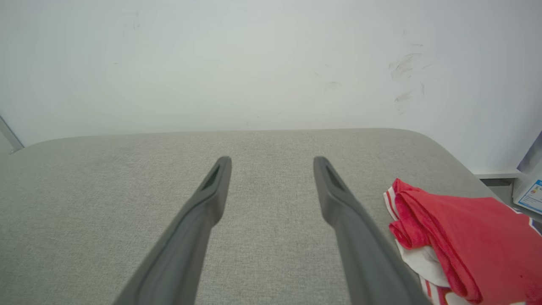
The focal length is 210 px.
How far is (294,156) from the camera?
1.320 feet

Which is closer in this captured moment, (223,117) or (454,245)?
(454,245)

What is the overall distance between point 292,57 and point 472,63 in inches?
19.46

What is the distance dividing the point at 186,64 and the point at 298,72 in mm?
326

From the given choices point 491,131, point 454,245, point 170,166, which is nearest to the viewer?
point 454,245

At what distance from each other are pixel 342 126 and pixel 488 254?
52.2 centimetres

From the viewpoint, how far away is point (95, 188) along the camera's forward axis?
35.0cm

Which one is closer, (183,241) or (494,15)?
(183,241)

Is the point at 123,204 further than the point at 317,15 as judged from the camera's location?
No

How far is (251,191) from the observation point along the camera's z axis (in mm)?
323

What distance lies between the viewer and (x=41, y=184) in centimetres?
37.4

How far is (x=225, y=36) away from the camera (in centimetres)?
55.6

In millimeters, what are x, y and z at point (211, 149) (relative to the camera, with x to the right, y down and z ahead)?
(-125, -2, 440)

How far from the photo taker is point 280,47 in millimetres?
562

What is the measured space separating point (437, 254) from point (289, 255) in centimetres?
15.2

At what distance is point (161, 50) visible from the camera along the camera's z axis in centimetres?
58.4

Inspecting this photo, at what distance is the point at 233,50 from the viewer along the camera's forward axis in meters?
0.573

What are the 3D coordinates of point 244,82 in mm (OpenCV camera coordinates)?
(-78, -202, 619)

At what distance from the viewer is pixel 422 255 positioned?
9.03 inches

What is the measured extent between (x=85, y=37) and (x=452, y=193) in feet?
3.104

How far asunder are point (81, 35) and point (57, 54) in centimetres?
12.3

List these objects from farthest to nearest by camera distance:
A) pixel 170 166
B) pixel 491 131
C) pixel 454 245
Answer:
pixel 491 131
pixel 170 166
pixel 454 245

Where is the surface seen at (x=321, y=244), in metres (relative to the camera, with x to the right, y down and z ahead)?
(0.061, 0.113, 0.247)
